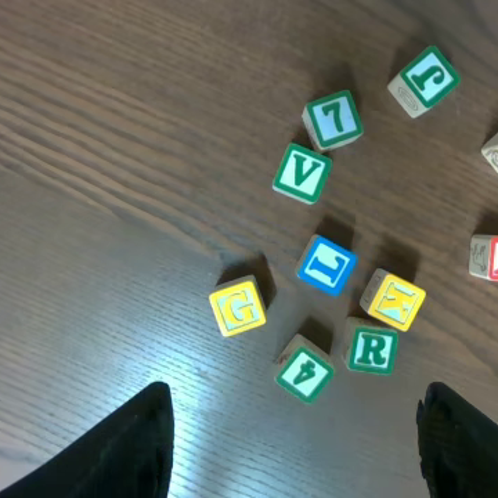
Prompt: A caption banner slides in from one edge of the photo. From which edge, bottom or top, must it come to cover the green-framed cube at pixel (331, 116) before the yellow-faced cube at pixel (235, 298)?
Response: top

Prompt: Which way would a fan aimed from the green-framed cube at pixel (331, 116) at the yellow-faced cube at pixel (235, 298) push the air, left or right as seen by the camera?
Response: left

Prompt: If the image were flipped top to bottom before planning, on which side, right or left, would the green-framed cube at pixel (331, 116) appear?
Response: right

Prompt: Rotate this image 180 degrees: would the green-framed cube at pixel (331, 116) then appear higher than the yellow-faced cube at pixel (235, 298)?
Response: no

